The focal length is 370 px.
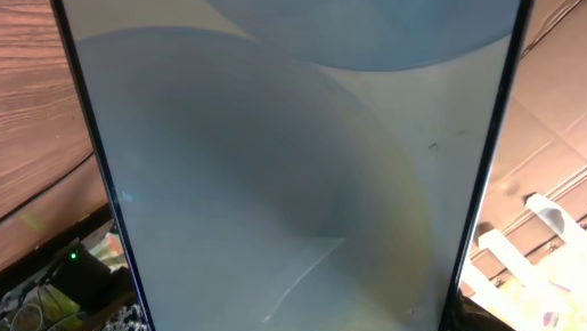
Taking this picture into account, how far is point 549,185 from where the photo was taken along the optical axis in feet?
2.82

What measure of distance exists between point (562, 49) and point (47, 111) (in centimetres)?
90.1

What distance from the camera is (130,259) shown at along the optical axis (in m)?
0.08

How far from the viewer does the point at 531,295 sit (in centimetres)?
98.0

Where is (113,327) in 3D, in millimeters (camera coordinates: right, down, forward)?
(-37, 33, 75)

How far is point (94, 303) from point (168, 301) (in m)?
0.50

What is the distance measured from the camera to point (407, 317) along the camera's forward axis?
85mm

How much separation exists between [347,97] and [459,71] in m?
0.02

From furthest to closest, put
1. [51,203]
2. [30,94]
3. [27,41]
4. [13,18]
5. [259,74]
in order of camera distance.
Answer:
[51,203] → [30,94] → [27,41] → [13,18] → [259,74]

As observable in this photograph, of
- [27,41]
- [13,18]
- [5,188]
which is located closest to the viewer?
[13,18]

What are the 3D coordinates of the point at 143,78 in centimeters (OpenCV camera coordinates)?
(-2.6, -1.5, 6.5)

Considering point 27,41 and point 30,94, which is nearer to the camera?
point 27,41

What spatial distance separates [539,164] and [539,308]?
1.438 ft

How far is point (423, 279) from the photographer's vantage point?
80mm

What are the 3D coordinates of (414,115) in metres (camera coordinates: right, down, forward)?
(0.022, -0.009, 0.066)

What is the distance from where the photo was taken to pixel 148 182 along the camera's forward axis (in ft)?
0.24

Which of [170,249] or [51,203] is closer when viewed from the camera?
[170,249]

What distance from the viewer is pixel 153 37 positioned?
6.3cm

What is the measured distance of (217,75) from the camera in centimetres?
6.5

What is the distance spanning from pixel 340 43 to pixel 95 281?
1.808 feet

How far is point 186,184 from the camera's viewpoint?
73 mm

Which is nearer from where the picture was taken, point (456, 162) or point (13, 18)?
point (456, 162)

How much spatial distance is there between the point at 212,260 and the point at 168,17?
4.9 centimetres
